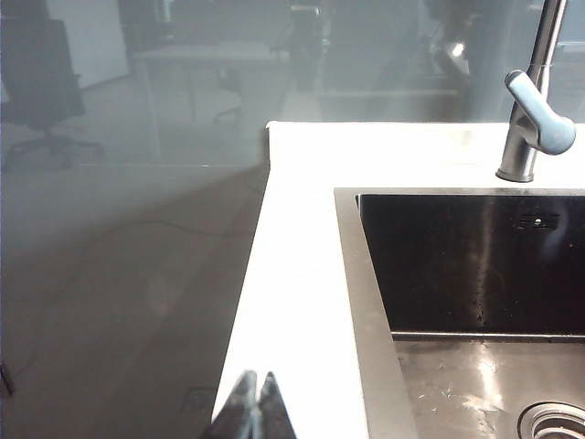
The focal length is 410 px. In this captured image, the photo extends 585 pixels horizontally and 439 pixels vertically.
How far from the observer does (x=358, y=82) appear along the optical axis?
593mm

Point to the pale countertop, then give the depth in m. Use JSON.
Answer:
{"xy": [292, 275], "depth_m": 0.331}

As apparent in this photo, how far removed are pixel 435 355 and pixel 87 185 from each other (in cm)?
56.7

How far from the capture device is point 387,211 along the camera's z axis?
501mm

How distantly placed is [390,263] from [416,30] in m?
0.315

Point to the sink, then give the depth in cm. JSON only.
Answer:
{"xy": [475, 265], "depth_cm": 52.9}

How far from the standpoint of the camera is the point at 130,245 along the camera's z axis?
694 millimetres

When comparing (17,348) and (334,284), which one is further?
(17,348)

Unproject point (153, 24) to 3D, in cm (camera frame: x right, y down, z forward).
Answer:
(-19.8, -26.4, 56.0)

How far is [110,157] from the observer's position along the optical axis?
2.084ft

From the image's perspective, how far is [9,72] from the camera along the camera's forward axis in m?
0.588

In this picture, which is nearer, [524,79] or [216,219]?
[524,79]

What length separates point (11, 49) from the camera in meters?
0.575

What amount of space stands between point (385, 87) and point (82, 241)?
0.544 meters

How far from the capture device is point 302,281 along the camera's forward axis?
0.325 meters

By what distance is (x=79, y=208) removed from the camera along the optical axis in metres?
0.672

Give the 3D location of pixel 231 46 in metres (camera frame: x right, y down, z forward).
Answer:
(-0.094, -0.240, 0.573)

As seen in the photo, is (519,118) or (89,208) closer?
(519,118)

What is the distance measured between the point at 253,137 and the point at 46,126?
30.6cm
